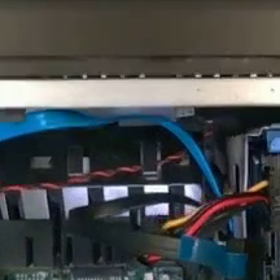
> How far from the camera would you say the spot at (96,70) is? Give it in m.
Roughly 0.20 m.
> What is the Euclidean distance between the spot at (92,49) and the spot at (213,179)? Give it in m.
Roughly 0.10 m.
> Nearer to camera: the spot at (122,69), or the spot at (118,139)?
The spot at (122,69).
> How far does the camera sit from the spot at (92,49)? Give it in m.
Roughly 0.19 m.
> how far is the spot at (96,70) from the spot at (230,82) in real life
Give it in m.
Roughly 0.05 m.
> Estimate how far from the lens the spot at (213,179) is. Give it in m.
Roughly 0.25 m.
